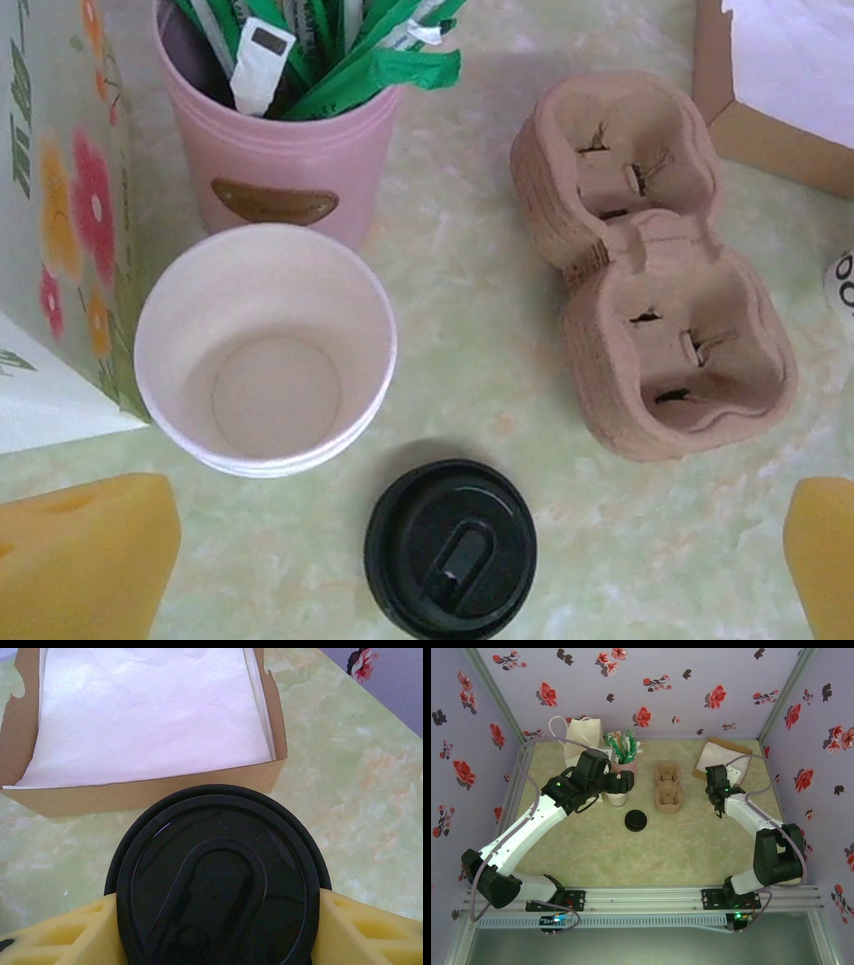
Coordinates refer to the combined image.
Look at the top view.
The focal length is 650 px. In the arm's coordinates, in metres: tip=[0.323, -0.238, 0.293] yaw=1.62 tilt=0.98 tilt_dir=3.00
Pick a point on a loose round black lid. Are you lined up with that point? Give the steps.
Loose round black lid: at (449, 549)
Where the gripper would land if it went straight down: (340, 540)
Gap right in the picture ≈ 0.051 m
Gap up in the picture ≈ -0.005 m
Picture right, in the arm's axes = (cos(yaw), sin(yaw)) = (cos(1.62), sin(1.62)) = (-0.049, 0.999)
Picture up, in the arm's axes = (-sin(yaw), cos(yaw)) = (-0.999, -0.049)
Move = gap right * picture right + gap up * picture up = 0.051 * (-0.049, 0.999) + (-0.005) * (-0.999, -0.049) = (0.002, 0.051) m
New position = tip + move = (0.323, -0.238) + (0.002, 0.051) = (0.325, -0.187) m
Length of the move = sqrt(0.002^2 + 0.051^2) = 0.051 m
Lined up (within 0.02 m)? 0.051 >= 0.02, so no
